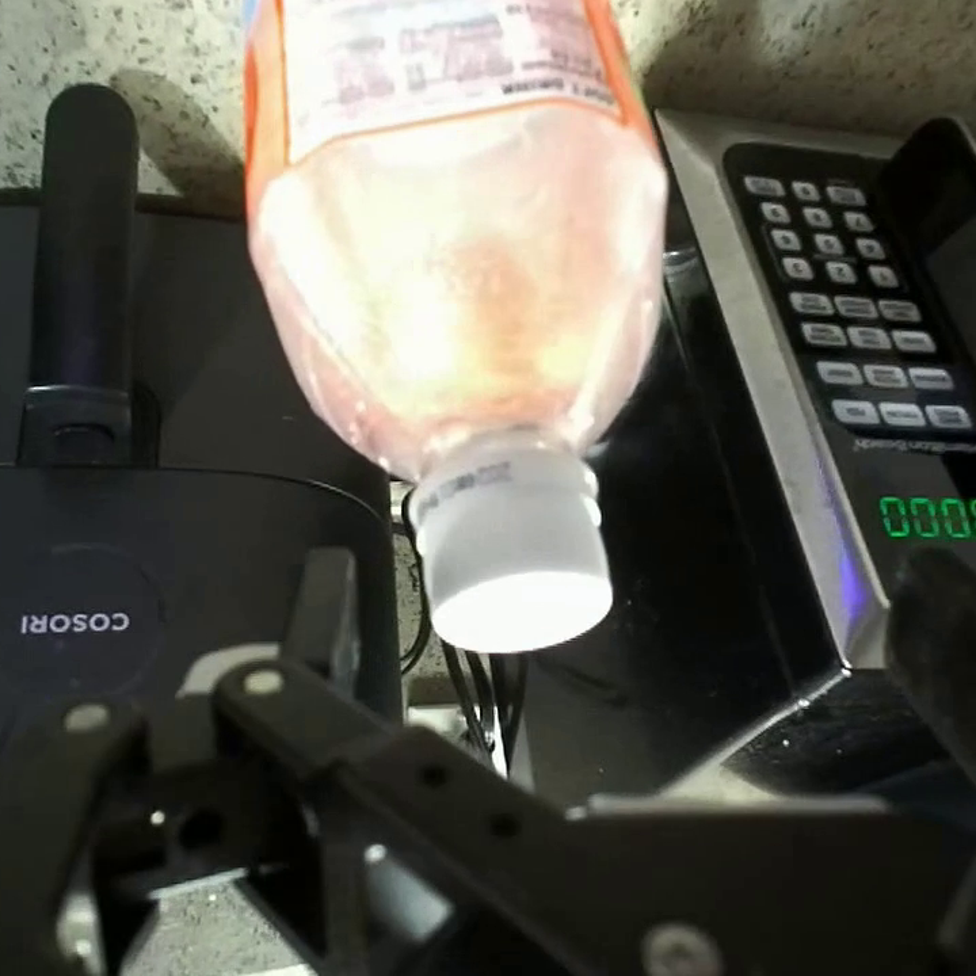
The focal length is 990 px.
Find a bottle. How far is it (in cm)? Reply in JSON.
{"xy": [456, 285], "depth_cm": 17.2}
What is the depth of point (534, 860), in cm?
8.1
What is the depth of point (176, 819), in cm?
11.2
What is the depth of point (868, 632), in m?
0.307
